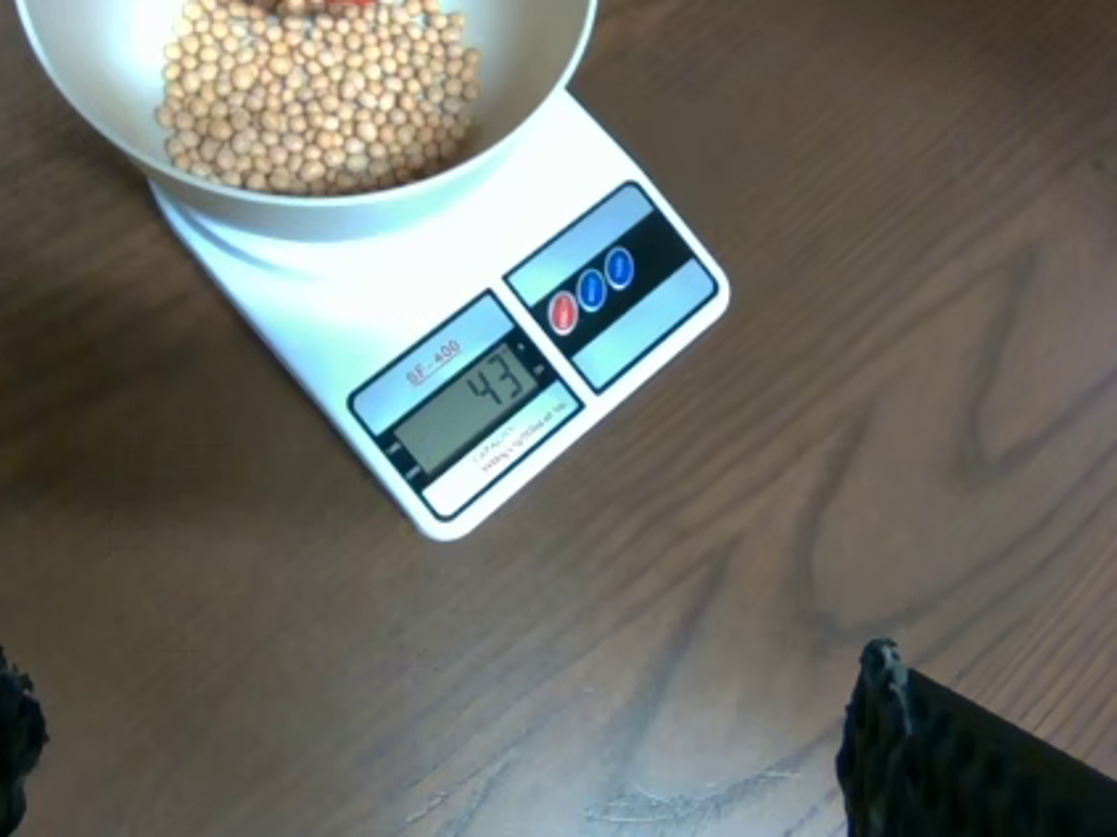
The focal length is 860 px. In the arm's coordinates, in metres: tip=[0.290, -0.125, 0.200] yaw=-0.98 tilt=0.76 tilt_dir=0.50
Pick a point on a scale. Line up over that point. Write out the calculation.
Scale: at (468, 331)
Spot straight below the gripper: (387, 683)
Gap right in the picture: about 0.024 m
Gap up in the picture: about 0.120 m
Picture right, in the arm's axes = (cos(yaw), sin(yaw)) = (cos(-0.98), sin(-0.98)) = (0.557, -0.830)
Picture up, in the arm's axes = (-sin(yaw), cos(yaw)) = (0.830, 0.557)
Move = gap right * picture right + gap up * picture up = 0.024 * (0.557, -0.830) + 0.120 * (0.830, 0.557) = (0.113, 0.047) m
Goal = tip + move = (0.290, -0.125) + (0.113, 0.047) = (0.403, -0.078) m
Length of the move = sqrt(0.113^2 + 0.047^2) = 0.122 m
Lined up already (within 0.02 m)? 0.122 >= 0.02, so no
